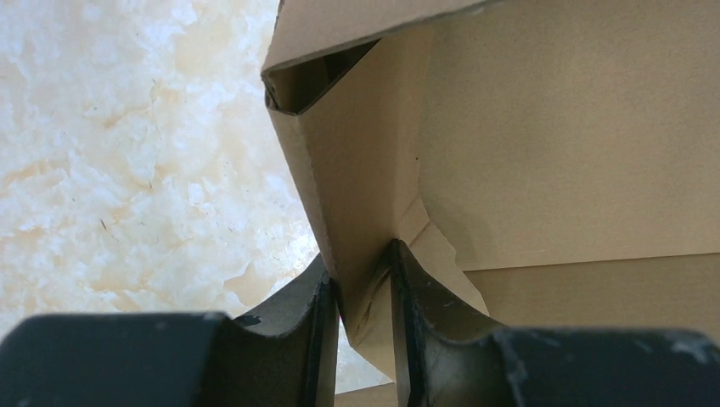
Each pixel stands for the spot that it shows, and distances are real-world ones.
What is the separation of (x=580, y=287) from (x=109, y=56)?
362 mm

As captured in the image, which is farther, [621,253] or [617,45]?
[621,253]

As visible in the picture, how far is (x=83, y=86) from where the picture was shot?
0.938 ft

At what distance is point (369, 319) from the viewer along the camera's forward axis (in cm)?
14.4

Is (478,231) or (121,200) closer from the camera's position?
(478,231)

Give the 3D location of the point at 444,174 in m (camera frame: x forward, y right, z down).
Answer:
(0.168, 0.036, -0.013)

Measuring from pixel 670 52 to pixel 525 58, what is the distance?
57 mm

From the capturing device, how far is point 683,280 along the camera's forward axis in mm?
193

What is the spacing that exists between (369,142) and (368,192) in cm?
1.6

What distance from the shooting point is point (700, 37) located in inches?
5.54

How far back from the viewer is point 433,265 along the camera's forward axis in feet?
0.535

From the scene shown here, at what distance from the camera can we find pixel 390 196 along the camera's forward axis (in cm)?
12.9

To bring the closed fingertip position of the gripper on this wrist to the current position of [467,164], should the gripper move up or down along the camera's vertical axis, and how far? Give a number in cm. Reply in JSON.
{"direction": "up", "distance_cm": 3.7}

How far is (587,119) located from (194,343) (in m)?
0.171

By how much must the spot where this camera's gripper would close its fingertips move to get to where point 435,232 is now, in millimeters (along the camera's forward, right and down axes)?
(24, 33, -6)

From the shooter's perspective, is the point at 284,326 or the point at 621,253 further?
the point at 621,253

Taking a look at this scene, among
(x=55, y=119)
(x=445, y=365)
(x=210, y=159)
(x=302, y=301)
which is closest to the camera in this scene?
(x=445, y=365)

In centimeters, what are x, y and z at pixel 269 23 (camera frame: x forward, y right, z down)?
(25.0, -6.6, -12.4)

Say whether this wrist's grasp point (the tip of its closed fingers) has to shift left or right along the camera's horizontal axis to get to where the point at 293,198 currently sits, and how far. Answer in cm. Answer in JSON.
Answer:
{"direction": "left", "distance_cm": 5.1}

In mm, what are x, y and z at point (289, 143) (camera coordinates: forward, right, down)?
(72, -15, -12)

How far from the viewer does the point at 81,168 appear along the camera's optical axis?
0.292 metres

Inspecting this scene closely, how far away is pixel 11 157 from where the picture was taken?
30.6 cm

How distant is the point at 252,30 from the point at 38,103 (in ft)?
0.647

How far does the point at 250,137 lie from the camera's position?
0.259m

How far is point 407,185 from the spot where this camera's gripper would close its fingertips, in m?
0.032

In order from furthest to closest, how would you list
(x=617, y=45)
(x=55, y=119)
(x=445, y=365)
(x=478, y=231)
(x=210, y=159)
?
(x=55, y=119)
(x=210, y=159)
(x=478, y=231)
(x=617, y=45)
(x=445, y=365)

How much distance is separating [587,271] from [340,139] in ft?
0.600
